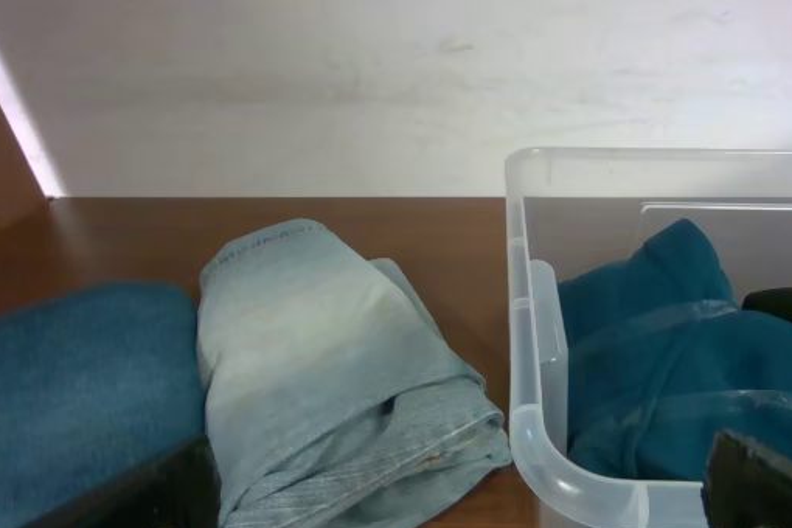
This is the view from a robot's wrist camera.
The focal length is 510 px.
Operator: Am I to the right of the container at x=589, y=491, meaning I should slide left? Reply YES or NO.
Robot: NO
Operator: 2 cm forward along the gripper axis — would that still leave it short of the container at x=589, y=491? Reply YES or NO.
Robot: YES
